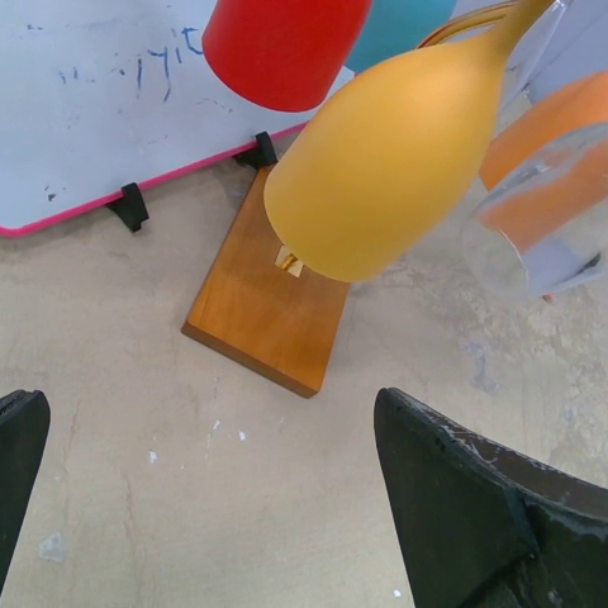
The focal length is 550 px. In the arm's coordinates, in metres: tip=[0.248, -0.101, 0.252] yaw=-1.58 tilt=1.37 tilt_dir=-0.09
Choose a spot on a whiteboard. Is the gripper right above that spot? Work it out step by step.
Whiteboard: pixel (89, 107)
Going straight down, the gripper lands at: (82, 528)
Offset right in the image: about -0.045 m
Offset up in the image: about 0.271 m
Image right, in the arm's axes = (cos(yaw), sin(yaw)) = (cos(-1.58), sin(-1.58)) = (-0.009, -1.000)
Image up, in the arm's axes = (-sin(yaw), cos(yaw)) = (1.000, -0.009)
Move = offset right * image right + offset up * image up = -0.045 * (-0.009, -1.000) + 0.271 * (1.000, -0.009) = (0.271, 0.043) m
Target = tip + move = (0.248, -0.101) + (0.271, 0.043) = (0.519, -0.058) m
Length of the move = sqrt(0.271^2 + 0.043^2) = 0.274 m
Lined up (within 0.02 m)? 0.274 >= 0.02, so no
